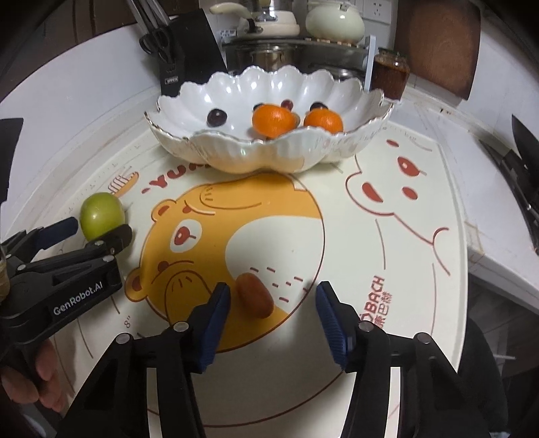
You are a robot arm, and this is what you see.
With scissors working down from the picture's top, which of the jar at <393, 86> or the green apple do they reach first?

the jar

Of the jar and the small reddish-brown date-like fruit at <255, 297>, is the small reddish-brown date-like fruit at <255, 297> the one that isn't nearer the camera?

no

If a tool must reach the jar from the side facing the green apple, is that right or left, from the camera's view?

left

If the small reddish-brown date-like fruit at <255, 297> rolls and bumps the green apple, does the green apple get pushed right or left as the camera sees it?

left

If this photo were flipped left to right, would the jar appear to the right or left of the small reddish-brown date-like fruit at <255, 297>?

left

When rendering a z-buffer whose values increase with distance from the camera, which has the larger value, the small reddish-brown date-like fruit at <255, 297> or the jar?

the jar

